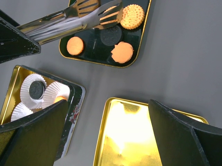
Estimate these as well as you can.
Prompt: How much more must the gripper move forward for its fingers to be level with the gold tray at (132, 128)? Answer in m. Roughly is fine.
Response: 0.02 m.

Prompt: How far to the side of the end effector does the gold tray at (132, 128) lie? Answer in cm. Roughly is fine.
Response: For the gold tray at (132, 128): 4 cm right.

